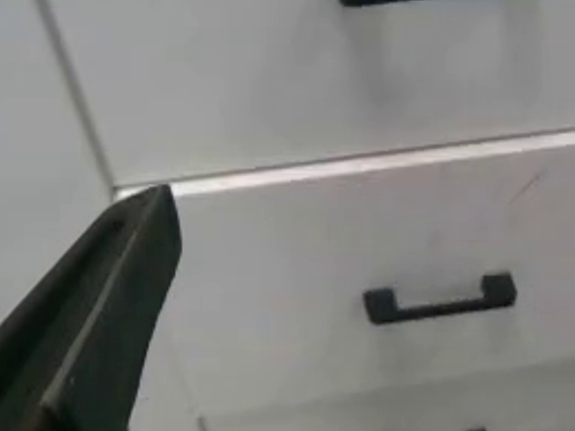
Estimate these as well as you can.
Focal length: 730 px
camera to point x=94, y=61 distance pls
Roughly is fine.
Close to 38 centimetres.
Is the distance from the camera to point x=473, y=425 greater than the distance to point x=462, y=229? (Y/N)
Y
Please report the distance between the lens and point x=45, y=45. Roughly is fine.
Point x=45, y=45 sits about 37 centimetres away.
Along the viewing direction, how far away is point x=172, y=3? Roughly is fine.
36 centimetres from the camera.
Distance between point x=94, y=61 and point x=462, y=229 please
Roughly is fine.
Best guess: 24 centimetres.
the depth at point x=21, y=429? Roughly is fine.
I'd estimate 8 centimetres.
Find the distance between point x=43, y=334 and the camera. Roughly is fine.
About 10 centimetres from the camera.
